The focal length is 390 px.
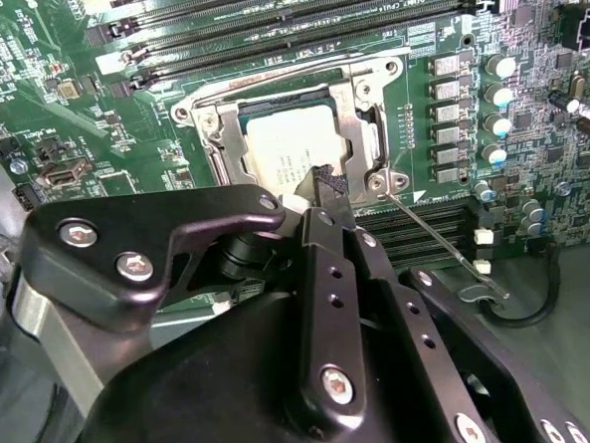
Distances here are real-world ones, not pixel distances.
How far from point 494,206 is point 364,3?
118 millimetres

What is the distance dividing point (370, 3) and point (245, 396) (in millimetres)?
147

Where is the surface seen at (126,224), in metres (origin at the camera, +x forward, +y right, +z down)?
(0.079, -0.034, 0.001)

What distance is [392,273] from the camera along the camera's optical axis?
0.374 ft

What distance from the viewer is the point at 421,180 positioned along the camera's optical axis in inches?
7.71

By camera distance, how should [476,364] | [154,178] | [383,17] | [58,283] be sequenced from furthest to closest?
[154,178]
[383,17]
[476,364]
[58,283]

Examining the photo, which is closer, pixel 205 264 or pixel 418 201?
pixel 205 264

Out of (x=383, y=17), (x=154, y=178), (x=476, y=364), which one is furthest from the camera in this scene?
(x=154, y=178)

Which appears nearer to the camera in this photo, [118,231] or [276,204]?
[118,231]

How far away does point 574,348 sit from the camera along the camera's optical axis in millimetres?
177

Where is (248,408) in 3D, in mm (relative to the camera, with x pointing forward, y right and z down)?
(61, -7, 29)

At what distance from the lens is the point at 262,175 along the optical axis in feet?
0.607

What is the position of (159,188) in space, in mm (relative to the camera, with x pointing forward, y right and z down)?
(197, -68, -17)

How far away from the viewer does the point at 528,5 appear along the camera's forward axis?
153 millimetres

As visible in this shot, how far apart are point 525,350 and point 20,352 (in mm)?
195

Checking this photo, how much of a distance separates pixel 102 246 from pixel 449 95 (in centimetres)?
14.9

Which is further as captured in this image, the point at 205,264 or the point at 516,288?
the point at 516,288

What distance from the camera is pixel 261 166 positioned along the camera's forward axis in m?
0.182

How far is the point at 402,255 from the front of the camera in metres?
0.221

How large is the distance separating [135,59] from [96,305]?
0.120m

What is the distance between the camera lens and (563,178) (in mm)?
197

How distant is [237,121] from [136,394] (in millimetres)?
134

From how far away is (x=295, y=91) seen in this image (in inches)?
6.46
